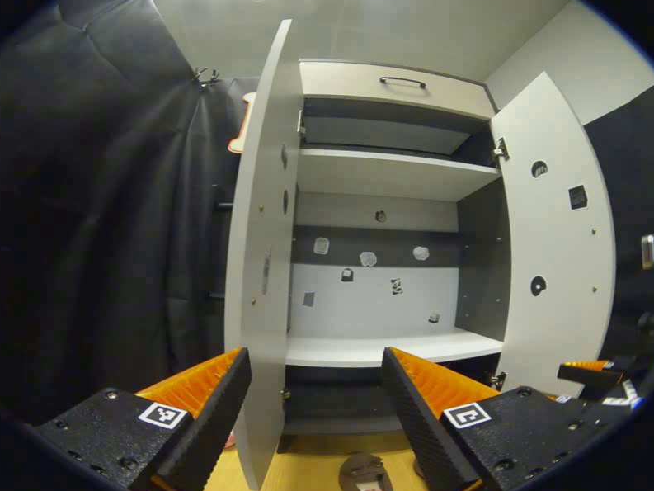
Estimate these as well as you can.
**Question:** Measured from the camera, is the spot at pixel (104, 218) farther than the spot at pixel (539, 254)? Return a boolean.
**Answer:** true

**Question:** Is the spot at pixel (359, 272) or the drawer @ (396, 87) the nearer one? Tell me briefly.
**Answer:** The closer one is the drawer @ (396, 87).

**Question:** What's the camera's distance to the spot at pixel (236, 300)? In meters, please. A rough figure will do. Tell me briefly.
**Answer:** 0.19 meters from the camera.

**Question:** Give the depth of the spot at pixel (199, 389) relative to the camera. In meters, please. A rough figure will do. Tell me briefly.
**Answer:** About 0.09 meters from the camera.

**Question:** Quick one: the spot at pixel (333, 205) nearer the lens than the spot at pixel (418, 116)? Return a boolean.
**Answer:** false

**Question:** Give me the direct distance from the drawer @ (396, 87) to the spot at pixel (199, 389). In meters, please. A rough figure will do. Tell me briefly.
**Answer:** Just about 0.68 meters.

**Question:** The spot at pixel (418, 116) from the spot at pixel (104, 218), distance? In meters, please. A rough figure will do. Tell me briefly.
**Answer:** Straight line: 0.81 meters.

